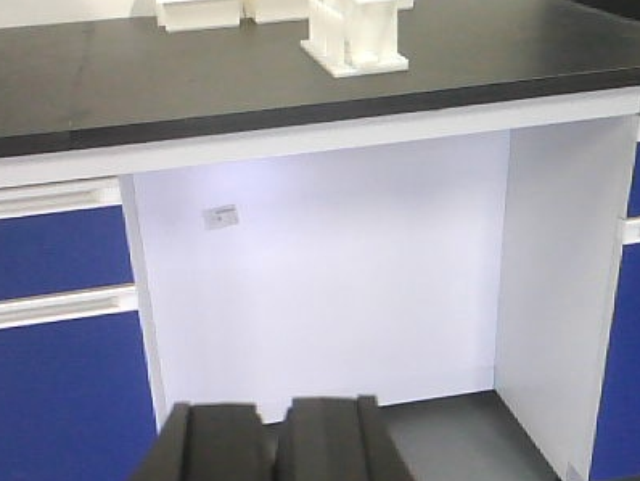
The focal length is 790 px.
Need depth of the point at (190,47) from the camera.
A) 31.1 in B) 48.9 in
B
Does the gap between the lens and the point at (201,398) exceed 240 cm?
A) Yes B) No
B
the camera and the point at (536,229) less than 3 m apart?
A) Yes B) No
A
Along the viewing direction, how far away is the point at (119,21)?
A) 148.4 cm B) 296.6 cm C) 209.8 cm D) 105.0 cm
A
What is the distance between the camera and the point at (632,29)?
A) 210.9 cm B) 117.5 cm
B
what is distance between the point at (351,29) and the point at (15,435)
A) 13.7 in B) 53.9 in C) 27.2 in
C
